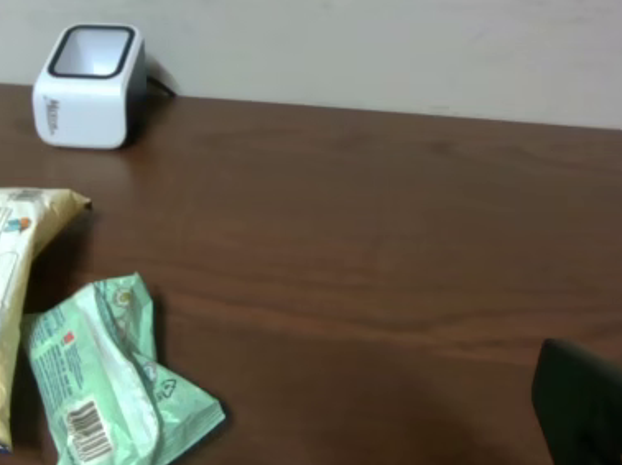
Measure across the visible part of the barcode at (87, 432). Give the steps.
Real size ≈ 2.2 cm
Endpoints: (78, 408), (97, 457)
Size in the image = √((97 - 78)² + (457 - 408)²) = 53 px
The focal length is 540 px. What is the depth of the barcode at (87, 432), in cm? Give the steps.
Distance = focal length · real size / size in the image = 540 · 2.2 / 53 = 22.4 cm
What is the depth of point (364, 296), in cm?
33.6
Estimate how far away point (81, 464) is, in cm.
21.9
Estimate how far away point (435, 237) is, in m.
0.386
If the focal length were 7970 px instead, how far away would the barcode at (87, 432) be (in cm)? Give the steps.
Distance = focal length · real size / size in the image = 7970 · 2.2 / 53 = 330.8 cm
